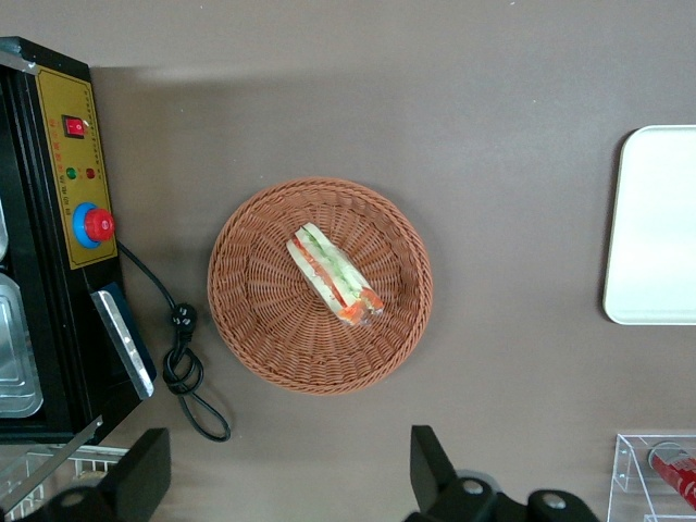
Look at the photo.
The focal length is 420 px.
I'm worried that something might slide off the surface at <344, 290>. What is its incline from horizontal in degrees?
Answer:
roughly 41 deg
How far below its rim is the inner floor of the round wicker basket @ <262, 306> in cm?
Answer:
roughly 4 centimeters
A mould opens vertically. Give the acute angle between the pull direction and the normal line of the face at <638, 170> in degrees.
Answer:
roughly 0 deg
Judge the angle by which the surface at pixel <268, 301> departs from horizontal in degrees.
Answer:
roughly 1 deg
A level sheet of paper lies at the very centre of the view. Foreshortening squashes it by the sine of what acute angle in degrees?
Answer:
roughly 79 deg
